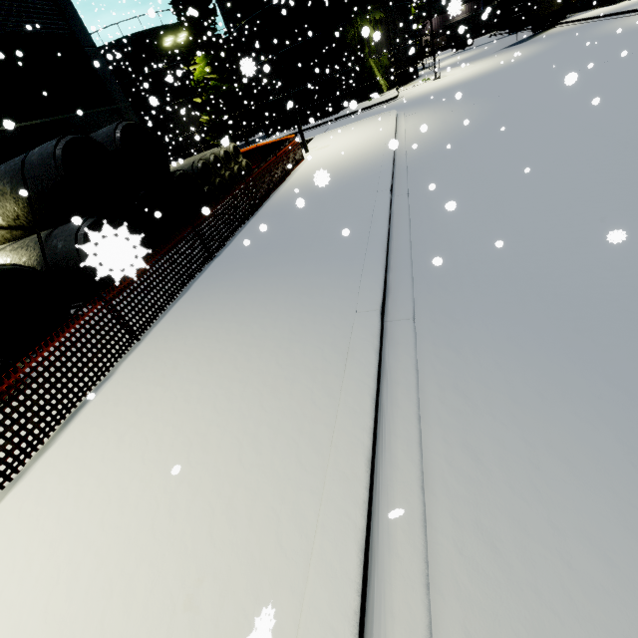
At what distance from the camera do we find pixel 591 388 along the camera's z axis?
286 centimetres

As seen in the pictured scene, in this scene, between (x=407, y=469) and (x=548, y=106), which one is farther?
(x=548, y=106)

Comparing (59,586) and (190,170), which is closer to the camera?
(59,586)

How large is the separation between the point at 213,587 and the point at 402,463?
5.61 feet

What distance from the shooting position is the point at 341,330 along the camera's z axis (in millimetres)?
4199

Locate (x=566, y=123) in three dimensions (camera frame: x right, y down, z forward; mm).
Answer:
(6680, -5282, 8602)

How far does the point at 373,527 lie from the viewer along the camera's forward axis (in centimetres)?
247

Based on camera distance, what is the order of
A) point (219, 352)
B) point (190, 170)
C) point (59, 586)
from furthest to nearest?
point (190, 170), point (219, 352), point (59, 586)

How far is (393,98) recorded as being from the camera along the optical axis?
25.5 meters

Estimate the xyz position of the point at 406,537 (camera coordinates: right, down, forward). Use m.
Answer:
(0.64, 1.61, 2.35)

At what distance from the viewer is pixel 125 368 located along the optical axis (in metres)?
5.22

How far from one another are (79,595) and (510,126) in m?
13.7

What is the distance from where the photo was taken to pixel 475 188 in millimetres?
7102

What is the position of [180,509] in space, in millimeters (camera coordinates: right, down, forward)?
(-1254, 1735, 2898)

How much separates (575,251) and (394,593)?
468 cm

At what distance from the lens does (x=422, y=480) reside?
2646mm

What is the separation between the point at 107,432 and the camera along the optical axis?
407 cm

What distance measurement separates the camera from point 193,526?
108 inches

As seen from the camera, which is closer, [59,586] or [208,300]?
[59,586]

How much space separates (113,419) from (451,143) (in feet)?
39.3

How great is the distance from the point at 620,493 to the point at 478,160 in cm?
850

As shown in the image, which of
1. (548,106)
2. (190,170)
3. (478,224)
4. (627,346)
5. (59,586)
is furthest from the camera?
(190,170)

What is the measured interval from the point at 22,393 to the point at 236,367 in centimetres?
273
